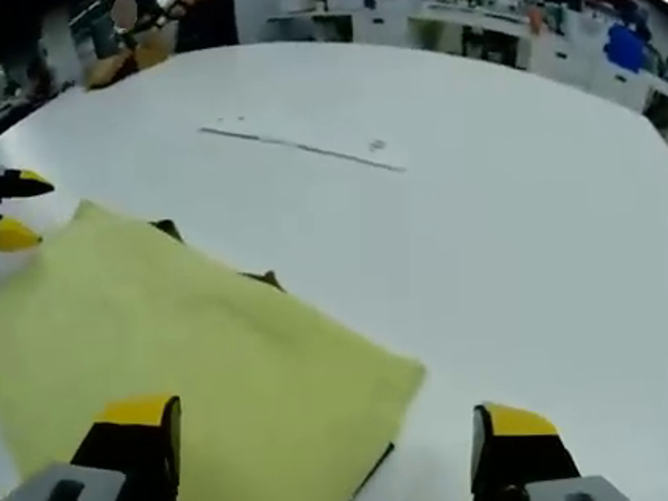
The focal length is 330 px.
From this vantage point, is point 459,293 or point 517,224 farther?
point 517,224

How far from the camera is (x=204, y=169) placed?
335 mm

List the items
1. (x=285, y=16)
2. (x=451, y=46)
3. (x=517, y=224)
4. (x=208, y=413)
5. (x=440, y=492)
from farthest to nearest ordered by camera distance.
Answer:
(x=451, y=46) → (x=285, y=16) → (x=517, y=224) → (x=208, y=413) → (x=440, y=492)

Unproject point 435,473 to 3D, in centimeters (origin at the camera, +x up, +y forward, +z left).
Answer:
(-10.4, 12.6, -4.9)

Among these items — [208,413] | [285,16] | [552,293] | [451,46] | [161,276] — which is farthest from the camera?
[451,46]

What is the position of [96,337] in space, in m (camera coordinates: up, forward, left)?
(-0.059, 0.179, 0.159)

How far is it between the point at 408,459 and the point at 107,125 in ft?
2.356

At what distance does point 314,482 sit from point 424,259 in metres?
0.156

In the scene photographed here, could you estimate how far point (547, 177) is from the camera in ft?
0.960

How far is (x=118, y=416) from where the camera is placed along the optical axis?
75 millimetres

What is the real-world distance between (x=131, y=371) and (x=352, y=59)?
72.0 cm

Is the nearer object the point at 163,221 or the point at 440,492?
the point at 440,492

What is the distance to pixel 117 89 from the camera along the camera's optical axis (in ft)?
2.640

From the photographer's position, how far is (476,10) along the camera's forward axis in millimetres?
3711

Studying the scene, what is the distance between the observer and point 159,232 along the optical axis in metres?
0.257

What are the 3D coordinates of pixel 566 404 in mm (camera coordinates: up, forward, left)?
(-85, 139, -130)

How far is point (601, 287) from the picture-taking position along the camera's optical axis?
0.625 ft

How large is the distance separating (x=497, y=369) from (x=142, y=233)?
285mm

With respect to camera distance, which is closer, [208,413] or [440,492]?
[440,492]

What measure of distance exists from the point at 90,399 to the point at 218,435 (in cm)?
9.2

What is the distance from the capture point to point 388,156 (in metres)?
0.324

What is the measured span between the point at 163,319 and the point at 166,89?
683 millimetres

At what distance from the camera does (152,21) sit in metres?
0.938
